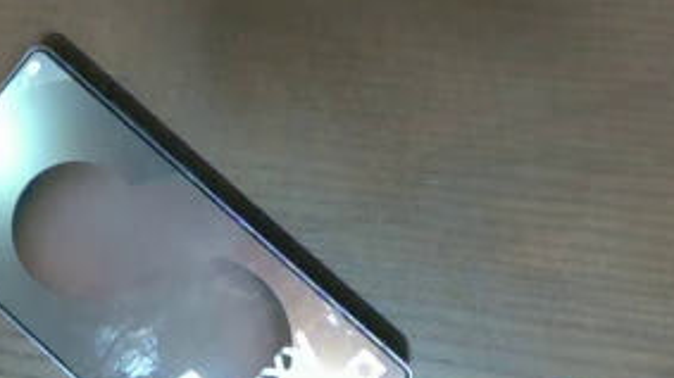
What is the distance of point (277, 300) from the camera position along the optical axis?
0.247 meters

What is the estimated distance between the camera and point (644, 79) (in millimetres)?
260

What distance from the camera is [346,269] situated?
258 millimetres

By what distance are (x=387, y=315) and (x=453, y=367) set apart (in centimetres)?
2.7

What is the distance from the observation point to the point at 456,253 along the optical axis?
0.260m

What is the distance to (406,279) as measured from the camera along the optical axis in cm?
25.9

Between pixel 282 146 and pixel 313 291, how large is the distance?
0.048 meters

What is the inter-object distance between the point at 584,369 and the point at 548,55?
0.331 feet

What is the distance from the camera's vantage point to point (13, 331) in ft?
0.830

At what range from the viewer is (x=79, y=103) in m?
0.240

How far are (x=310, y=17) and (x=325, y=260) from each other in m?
0.080

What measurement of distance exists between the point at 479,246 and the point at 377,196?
0.036 m

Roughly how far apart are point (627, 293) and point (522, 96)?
0.232 ft

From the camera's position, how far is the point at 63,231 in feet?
0.798

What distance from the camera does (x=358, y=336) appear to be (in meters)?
0.249

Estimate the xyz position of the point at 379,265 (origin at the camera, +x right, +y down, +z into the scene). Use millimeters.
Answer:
(13, 25, 258)

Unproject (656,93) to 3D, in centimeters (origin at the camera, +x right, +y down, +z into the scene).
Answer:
(9.9, -3.0, 26.1)

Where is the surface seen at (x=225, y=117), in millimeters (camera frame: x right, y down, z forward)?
(-38, -24, 254)
